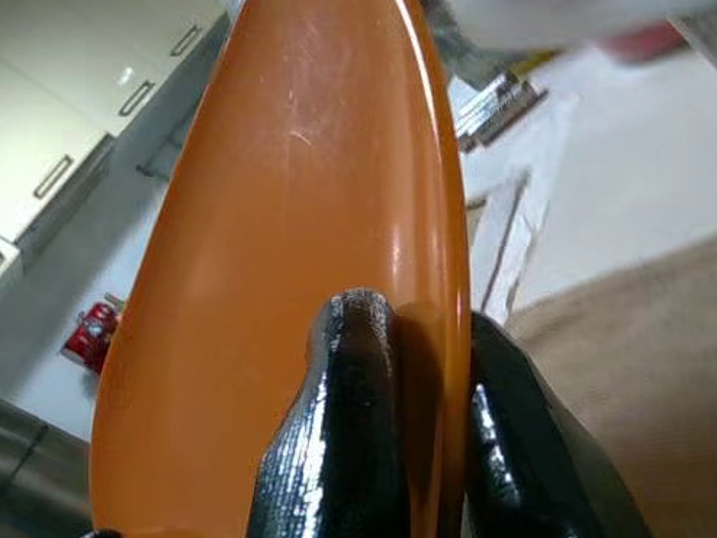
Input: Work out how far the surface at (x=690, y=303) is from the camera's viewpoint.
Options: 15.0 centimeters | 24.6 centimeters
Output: 15.0 centimeters
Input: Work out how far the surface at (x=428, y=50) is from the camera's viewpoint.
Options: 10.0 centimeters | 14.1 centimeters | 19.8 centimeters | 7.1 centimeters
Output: 10.0 centimeters
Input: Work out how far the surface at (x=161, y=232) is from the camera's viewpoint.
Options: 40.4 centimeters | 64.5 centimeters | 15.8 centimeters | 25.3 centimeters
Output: 25.3 centimeters
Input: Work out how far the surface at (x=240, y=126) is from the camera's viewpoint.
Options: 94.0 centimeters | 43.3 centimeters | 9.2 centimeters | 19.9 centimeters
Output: 19.9 centimeters
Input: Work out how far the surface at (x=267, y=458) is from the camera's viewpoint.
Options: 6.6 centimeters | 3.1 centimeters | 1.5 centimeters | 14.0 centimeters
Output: 6.6 centimeters
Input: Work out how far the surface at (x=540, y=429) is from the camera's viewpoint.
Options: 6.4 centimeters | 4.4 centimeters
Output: 6.4 centimeters
